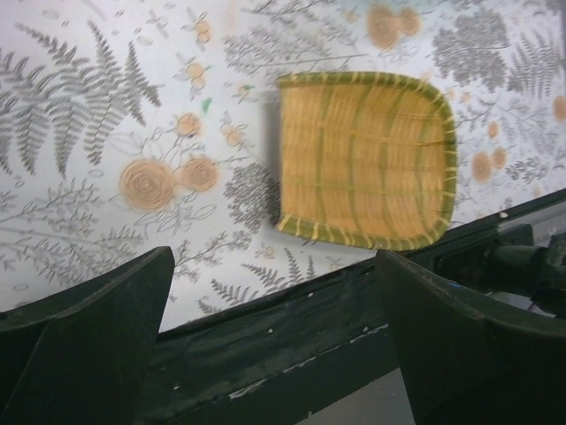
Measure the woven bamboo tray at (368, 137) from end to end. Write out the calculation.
True span: about 15.7 cm
Opposite edges: (367, 73), (367, 248)
Span in pixels = 248 - 73 = 175 px
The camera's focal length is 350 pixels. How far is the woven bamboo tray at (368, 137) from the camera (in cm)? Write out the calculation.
Depth = focal length * true span / span in pixels = 350 * 15.7 / 175 = 31.4 cm
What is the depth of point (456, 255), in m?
0.418
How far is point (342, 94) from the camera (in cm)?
30.9
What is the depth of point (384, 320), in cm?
37.6
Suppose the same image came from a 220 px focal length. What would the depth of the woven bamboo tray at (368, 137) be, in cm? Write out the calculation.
Depth = focal length * true span / span in pixels = 220 * 15.7 / 175 = 19.7 cm
